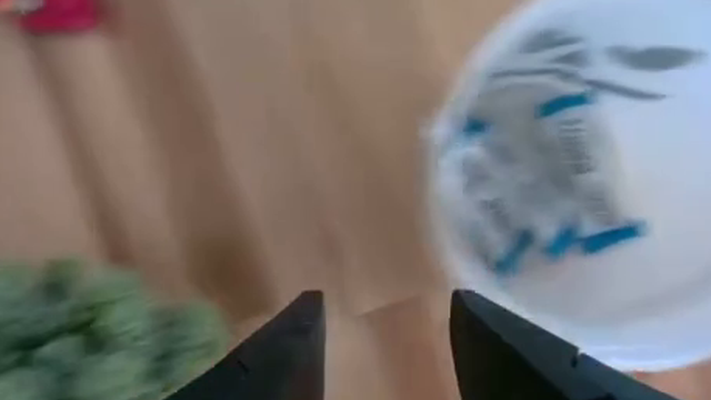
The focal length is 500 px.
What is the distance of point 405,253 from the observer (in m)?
0.296

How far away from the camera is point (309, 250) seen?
0.965 ft

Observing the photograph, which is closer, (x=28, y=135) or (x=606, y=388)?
(x=606, y=388)

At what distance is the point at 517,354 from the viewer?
74mm

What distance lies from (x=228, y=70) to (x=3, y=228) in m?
0.160

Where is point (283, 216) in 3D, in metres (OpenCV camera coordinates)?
(-0.042, 0.010, 0.293)

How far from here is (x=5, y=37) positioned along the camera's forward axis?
286mm

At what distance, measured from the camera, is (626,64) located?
24.4 cm

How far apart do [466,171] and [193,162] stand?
0.156 m

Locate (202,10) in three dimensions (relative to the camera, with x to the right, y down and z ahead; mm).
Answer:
(-87, -107, 289)

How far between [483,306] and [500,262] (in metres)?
0.202

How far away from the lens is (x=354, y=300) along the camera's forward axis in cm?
29.6

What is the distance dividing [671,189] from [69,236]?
324mm

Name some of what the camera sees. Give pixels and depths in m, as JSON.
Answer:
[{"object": "white cup", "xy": [649, 163], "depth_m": 0.260}]

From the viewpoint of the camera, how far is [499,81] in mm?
255

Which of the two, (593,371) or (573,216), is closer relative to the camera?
(593,371)

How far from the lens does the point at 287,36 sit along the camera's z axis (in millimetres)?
291

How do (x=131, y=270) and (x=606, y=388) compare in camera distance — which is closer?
(x=606, y=388)
